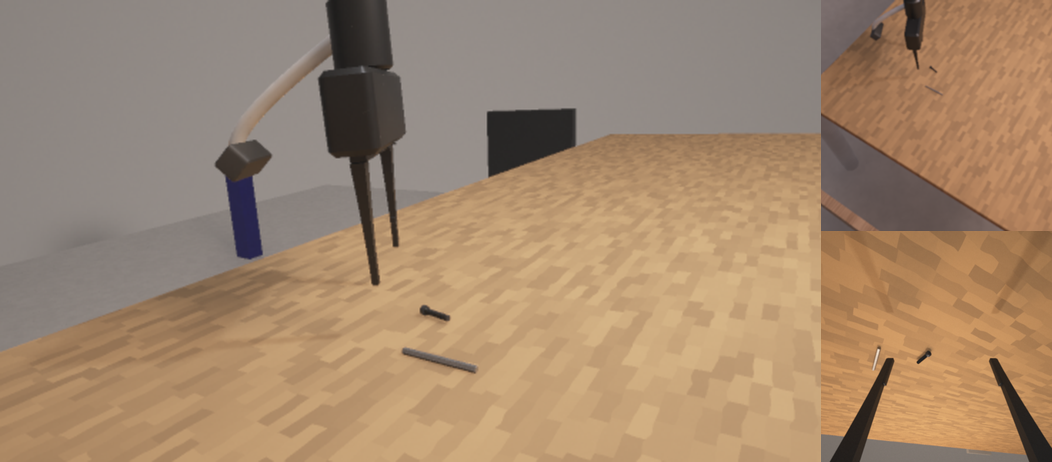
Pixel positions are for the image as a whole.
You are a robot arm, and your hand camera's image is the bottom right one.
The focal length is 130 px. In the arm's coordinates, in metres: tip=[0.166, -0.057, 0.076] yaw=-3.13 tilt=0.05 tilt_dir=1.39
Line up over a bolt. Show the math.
Bolt: at (923, 357)
Where the gripper would land: (941, 334)
Error right in the picture ~ -0.027 m
Error up in the picture ~ -0.043 m
Picture right, in the arm's axes = (cos(yaw), sin(yaw)) = (cos(-3.13), sin(-3.13)) = (-1.000, -0.012)
Picture up, in the arm's axes = (-sin(yaw), cos(yaw)) = (0.012, -1.000)
Move = error right * picture right + error up * picture up = -0.027 * (-1.000, -0.012) + (-0.043) * (0.012, -1.000) = (0.026, 0.043) m
Goal = tip + move = (0.166, -0.057) + (0.026, 0.043) = (0.192, -0.014) m
Distance to move = sqrt(0.026**2 + 0.043**2) = 0.050 m
Lined up before moving (within 0.02 m)? 0.050 >= 0.02, so no
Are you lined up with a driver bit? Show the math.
Driver bit: at (876, 358)
Where the gripper would land: (941, 334)
Error right in the picture ~ -0.105 m
Error up in the picture ~ -0.047 m
Picture right, in the arm's axes = (cos(yaw), sin(yaw)) = (cos(-3.13), sin(-3.13)) = (-1.000, -0.012)
Picture up, in the arm's axes = (-sin(yaw), cos(yaw)) = (0.012, -1.000)
Move = error right * picture right + error up * picture up = -0.105 * (-1.000, -0.012) + (-0.047) * (0.012, -1.000) = (0.104, 0.048) m
Goal = tip + move = (0.166, -0.057) + (0.104, 0.048) = (0.270, -0.009) m
Distance to move = sqrt(0.104**2 + 0.048**2) = 0.115 m
Lined up (within 0.02 m)? 0.115 >= 0.02, so no
